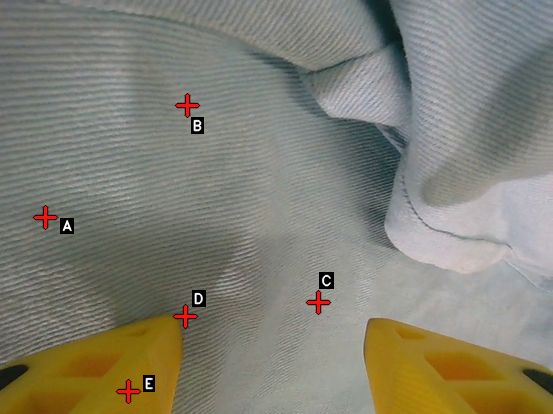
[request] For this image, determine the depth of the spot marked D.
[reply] 10.3 cm
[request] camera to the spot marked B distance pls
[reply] 8.8 cm
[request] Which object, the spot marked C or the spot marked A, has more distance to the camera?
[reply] the spot marked C
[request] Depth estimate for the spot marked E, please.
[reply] 6.2 cm
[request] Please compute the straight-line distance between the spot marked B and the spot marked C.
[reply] 9.3 cm
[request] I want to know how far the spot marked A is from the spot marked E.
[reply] 4.2 cm
